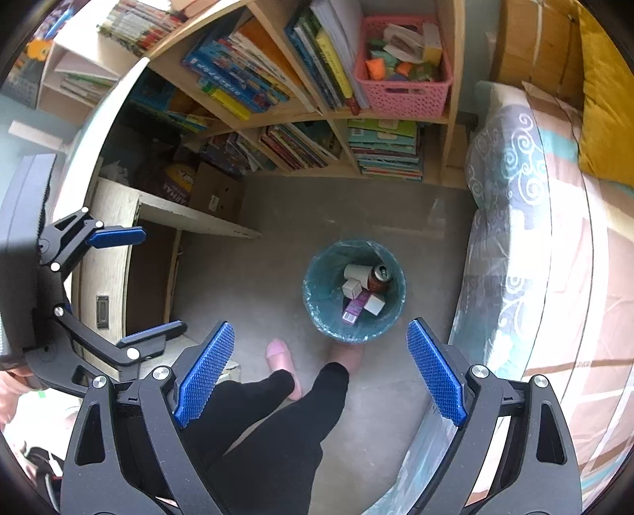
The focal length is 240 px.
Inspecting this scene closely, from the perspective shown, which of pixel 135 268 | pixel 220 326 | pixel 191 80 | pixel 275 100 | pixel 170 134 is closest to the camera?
pixel 220 326

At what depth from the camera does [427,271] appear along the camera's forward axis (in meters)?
0.757

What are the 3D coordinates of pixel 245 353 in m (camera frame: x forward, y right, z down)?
(0.941, -0.315, 0.402)

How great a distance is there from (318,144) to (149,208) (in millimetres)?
587

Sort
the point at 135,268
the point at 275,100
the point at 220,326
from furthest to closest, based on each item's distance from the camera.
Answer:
1. the point at 135,268
2. the point at 275,100
3. the point at 220,326

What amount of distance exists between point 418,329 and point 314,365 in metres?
0.828

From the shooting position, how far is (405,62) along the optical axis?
0.368 m

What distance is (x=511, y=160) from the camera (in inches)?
12.15

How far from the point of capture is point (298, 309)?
2.917 ft

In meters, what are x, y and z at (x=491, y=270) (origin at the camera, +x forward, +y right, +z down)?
(0.377, 0.324, 0.024)

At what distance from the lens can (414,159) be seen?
2.143 feet

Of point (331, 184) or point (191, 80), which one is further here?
point (331, 184)

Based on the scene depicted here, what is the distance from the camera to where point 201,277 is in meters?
1.056

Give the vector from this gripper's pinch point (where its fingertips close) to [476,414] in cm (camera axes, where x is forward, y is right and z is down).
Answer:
(-8.0, 4.4, 0.9)

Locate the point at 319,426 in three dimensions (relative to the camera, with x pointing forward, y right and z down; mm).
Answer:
(458, 0, 384)

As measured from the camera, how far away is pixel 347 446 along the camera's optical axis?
29.60 inches

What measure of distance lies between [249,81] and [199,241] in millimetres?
819

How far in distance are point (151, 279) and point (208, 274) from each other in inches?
11.54

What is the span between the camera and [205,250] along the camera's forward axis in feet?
3.490

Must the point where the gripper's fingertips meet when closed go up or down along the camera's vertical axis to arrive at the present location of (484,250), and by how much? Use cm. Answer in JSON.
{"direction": "up", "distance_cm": 5.2}

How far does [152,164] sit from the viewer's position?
715 millimetres

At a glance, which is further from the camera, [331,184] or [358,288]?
[331,184]

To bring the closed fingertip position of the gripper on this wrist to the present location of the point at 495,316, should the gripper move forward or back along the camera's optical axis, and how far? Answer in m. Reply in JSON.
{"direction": "forward", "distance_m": 0.193}

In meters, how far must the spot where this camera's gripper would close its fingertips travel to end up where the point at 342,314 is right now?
0.540

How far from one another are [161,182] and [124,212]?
0.365 metres

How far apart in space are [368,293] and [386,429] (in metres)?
0.544

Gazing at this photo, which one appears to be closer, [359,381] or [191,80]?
[191,80]
